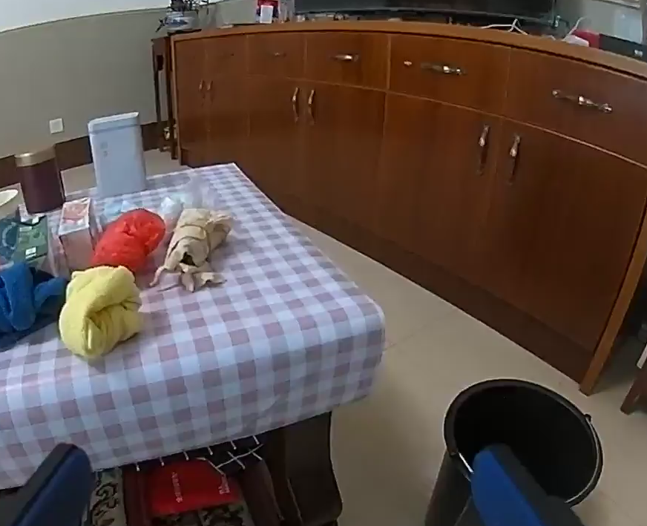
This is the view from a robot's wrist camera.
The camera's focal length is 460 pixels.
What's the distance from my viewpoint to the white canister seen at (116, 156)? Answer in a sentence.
The depth is 64.4 centimetres.

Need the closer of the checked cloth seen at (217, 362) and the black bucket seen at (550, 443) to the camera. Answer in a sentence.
Pretty sure it's the checked cloth.

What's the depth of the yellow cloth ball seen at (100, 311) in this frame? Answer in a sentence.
It's roughly 31.7 centimetres from the lens.

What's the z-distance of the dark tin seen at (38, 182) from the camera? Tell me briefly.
59.3 centimetres, roughly.

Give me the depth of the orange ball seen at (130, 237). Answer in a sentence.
The orange ball seen at (130, 237) sits about 41.9 centimetres away.

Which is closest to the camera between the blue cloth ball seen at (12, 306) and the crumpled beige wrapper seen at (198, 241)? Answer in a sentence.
The blue cloth ball is nearer the lens.

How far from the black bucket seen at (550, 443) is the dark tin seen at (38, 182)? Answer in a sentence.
They're about 90.2 centimetres apart.

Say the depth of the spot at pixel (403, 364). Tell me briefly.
Roughly 103.3 centimetres.

